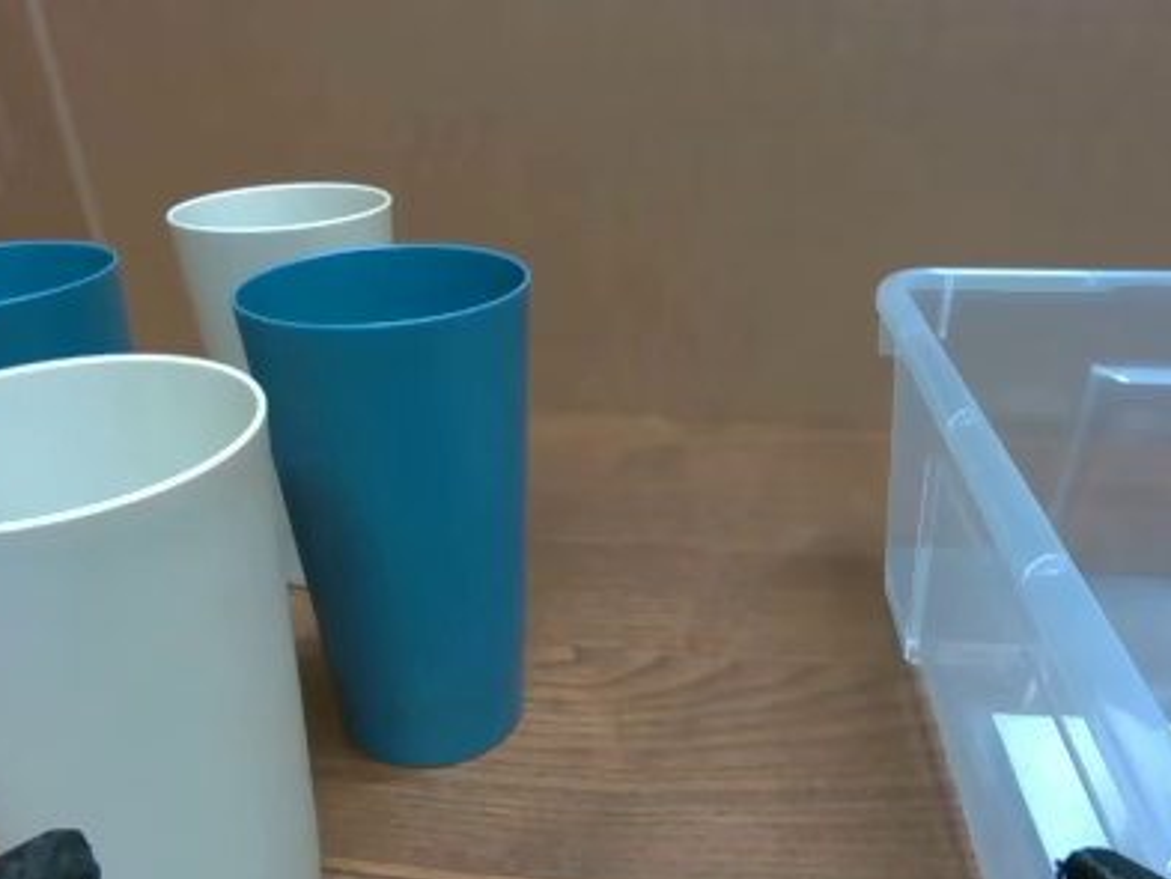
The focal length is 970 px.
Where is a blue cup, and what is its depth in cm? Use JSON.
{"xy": [385, 326], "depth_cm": 25.5}
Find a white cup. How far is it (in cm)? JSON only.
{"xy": [16, 534], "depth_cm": 16.8}
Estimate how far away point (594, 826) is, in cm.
32.1
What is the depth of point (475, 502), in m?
0.296
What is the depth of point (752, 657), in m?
0.401
